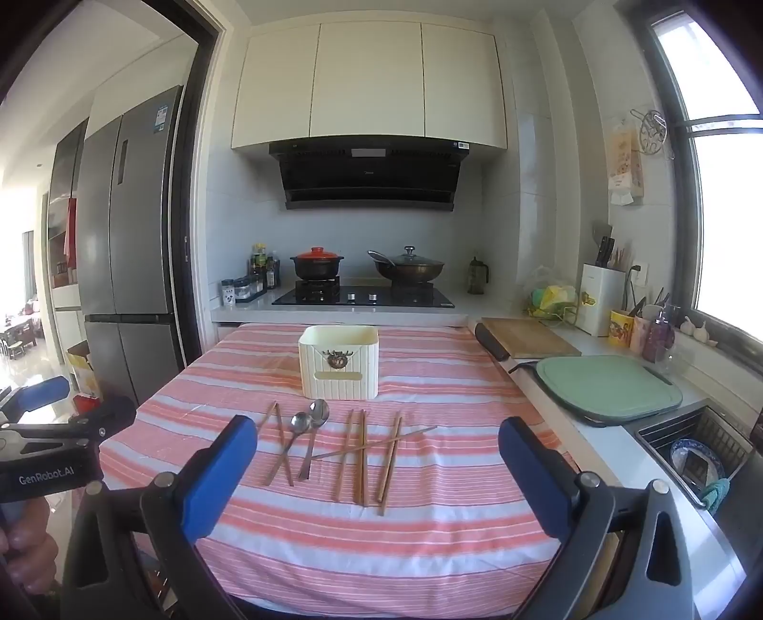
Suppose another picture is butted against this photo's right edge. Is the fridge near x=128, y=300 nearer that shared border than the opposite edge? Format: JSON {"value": "no"}
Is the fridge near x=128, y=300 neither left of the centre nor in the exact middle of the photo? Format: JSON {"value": "no"}
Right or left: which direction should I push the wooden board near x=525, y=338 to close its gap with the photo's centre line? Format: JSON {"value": "left"}
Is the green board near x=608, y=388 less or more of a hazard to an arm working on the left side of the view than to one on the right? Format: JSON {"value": "less"}
